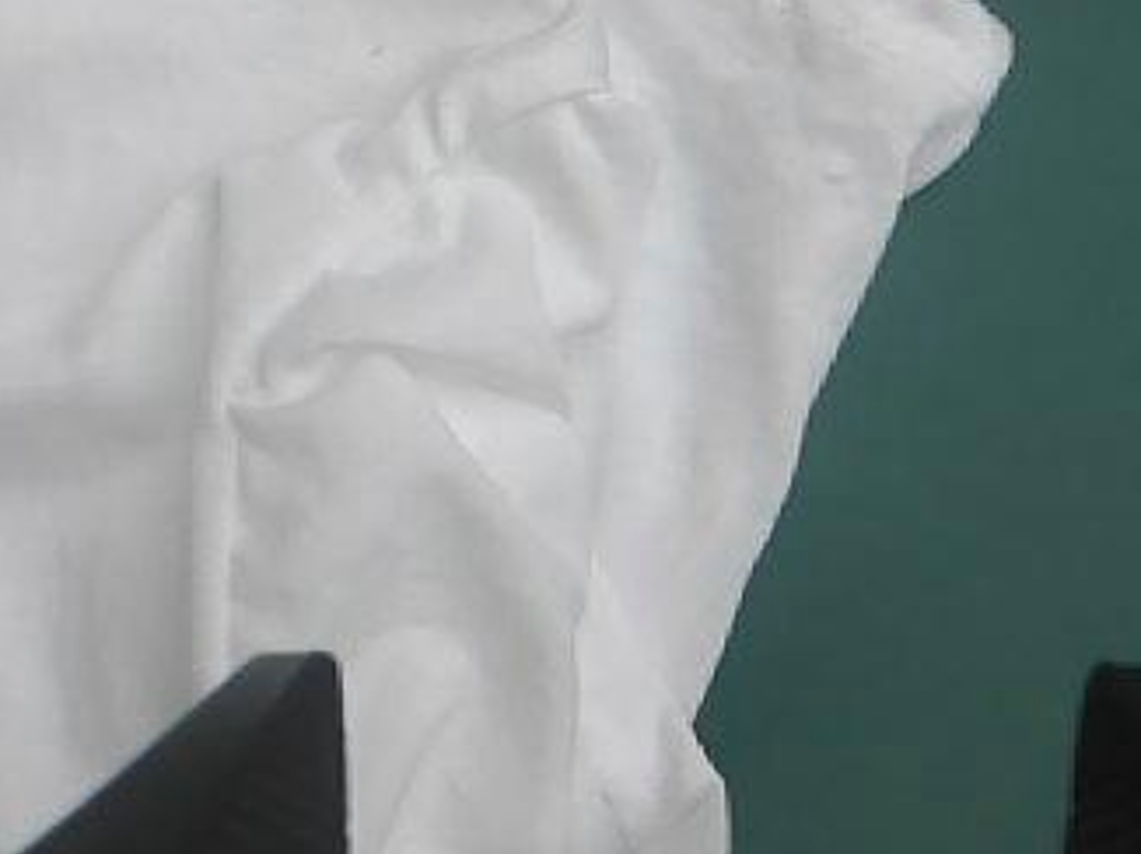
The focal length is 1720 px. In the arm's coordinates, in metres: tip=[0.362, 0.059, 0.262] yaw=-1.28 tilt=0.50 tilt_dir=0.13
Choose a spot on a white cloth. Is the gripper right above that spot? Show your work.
White cloth: at (218, 180)
Going straight down, the gripper lands at: (605, 648)
Offset right in the image ≈ -0.065 m
Offset up in the image ≈ 0.075 m
Image right, in the arm's axes = (cos(yaw), sin(yaw)) = (cos(-1.28), sin(-1.28)) = (0.287, -0.958)
Image up, in the arm's axes = (-sin(yaw), cos(yaw)) = (0.958, 0.287)
Move = offset right * image right + offset up * image up = -0.065 * (0.287, -0.958) + 0.075 * (0.958, 0.287) = (0.053, 0.084) m
New position = tip + move = (0.362, 0.059) + (0.053, 0.084) = (0.415, 0.143) m
Length of the move = sqrt(0.053^2 + 0.084^2) = 0.099 m
Lined up (within 0.02 m)? 0.099 >= 0.02, so no
